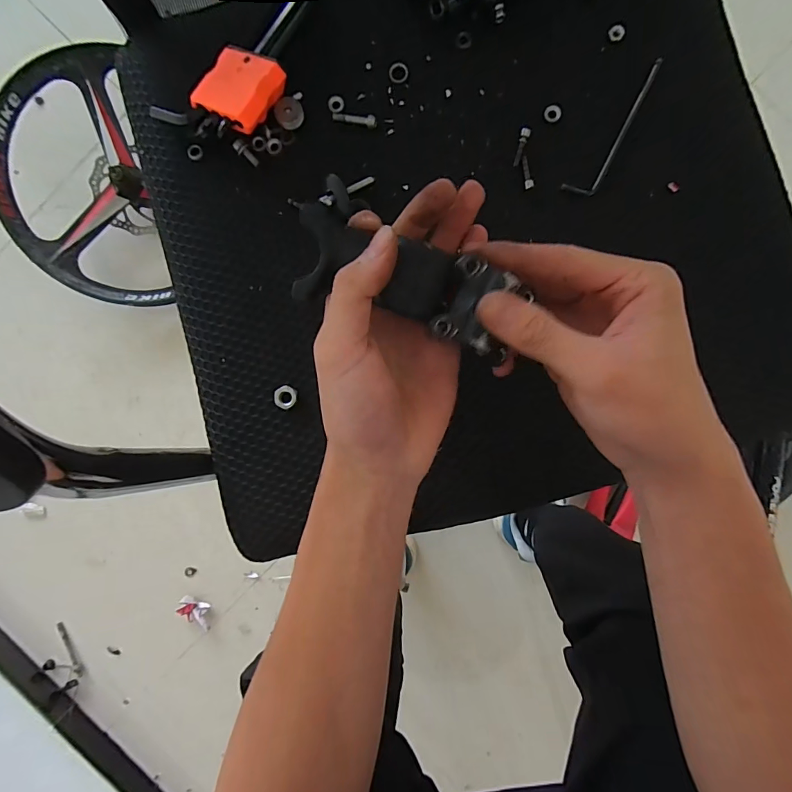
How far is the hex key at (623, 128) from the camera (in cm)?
29.6
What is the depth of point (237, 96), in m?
0.28
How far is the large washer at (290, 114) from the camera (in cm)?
30.6
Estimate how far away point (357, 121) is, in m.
0.30
